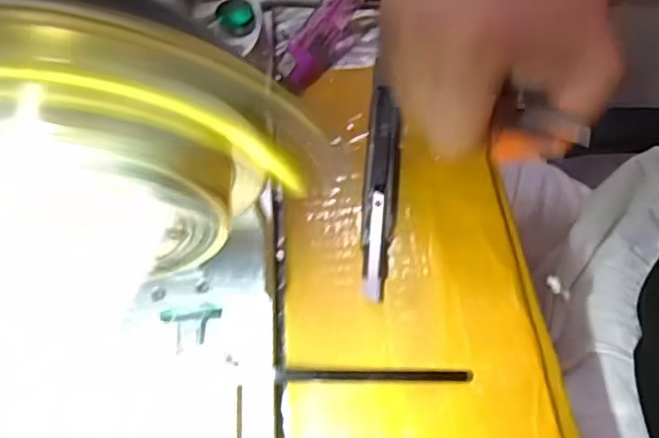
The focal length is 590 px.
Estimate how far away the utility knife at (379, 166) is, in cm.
32.0
